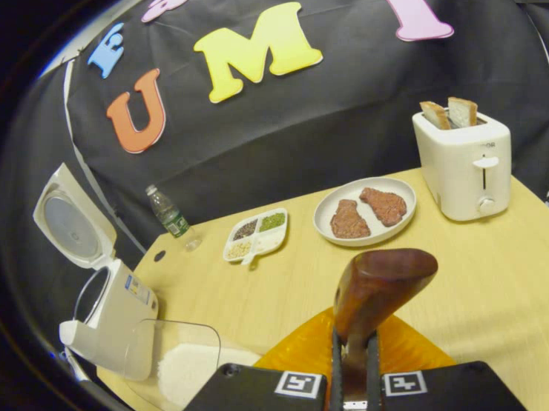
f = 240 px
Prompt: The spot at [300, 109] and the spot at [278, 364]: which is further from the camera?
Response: I'd go with the spot at [300, 109].

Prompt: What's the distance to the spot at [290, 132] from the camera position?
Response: The spot at [290, 132] sits about 65.3 cm away.

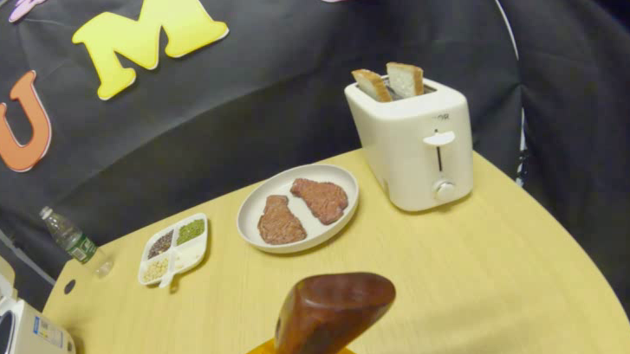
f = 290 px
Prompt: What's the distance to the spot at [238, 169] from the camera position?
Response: The spot at [238, 169] sits about 66.9 cm away.

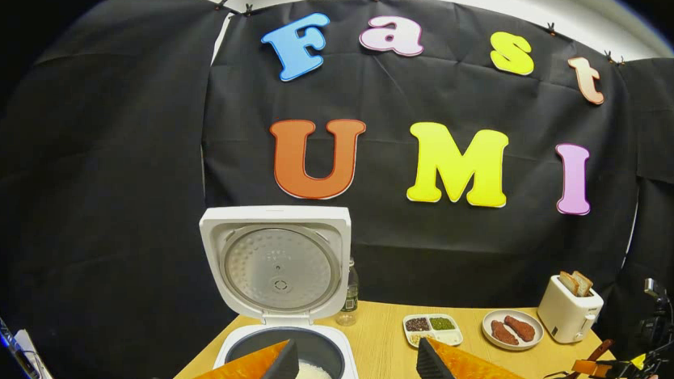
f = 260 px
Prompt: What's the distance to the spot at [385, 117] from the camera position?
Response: The spot at [385, 117] sits about 84.3 cm away.

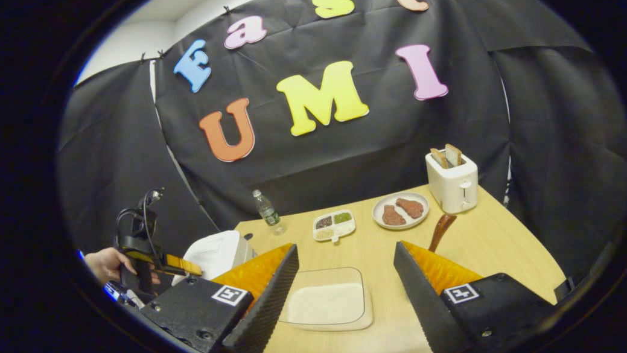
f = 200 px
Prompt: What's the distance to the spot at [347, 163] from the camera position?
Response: The spot at [347, 163] sits about 86.6 cm away.

